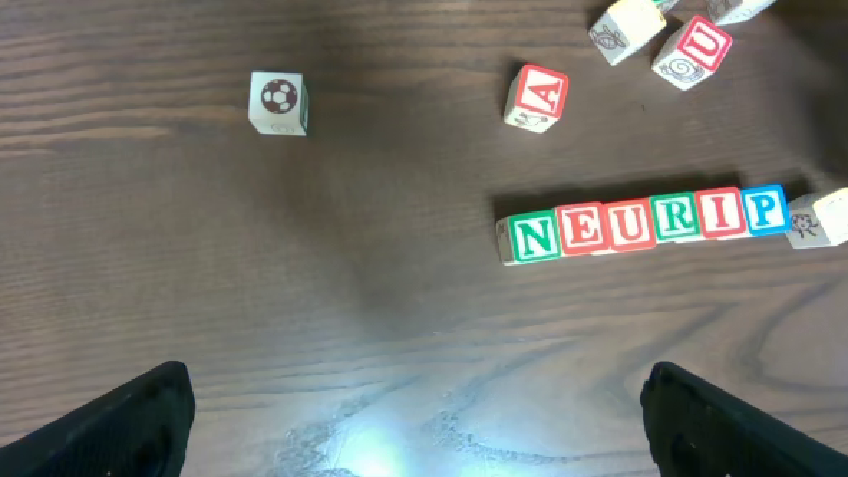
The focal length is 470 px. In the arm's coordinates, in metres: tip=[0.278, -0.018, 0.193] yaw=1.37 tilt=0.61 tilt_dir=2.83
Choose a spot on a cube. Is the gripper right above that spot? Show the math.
Cube: pixel (632, 22)
Spot straight below the gripper: (386, 326)
Error right in the image ≈ 0.151 m
Error up in the image ≈ 0.193 m
Image right, in the arm's axes = (cos(yaw), sin(yaw)) = (cos(1.37), sin(1.37)) = (0.199, 0.980)
Image up, in the arm's axes = (-sin(yaw), cos(yaw)) = (-0.980, 0.199)
Move = error right × image right + error up × image up = 0.151 × (0.199, 0.980) + 0.193 × (-0.980, 0.199) = (-0.159, 0.186) m
New position = tip + move = (0.278, -0.018) + (-0.159, 0.186) = (0.119, 0.168) m
Distance to move = √((-0.159)² + 0.186²) = 0.245 m
Lined up (within 0.02 m)? 0.245 ≥ 0.02, so no
